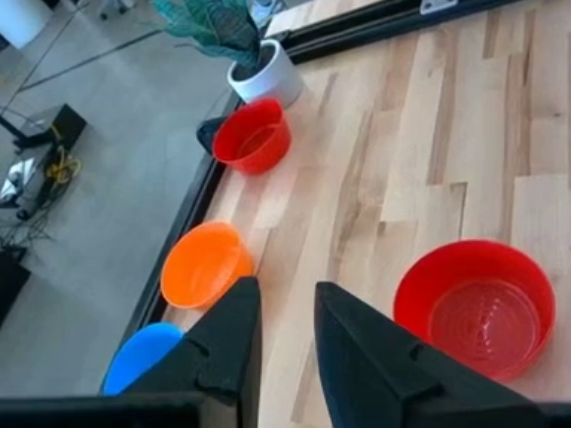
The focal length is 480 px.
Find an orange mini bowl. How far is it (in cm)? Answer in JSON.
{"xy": [207, 259], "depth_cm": 63.1}
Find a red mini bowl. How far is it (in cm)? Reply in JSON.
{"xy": [475, 303], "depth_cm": 41.6}
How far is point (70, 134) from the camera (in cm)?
354.9
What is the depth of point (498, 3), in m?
0.61
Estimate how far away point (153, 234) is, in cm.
237.0
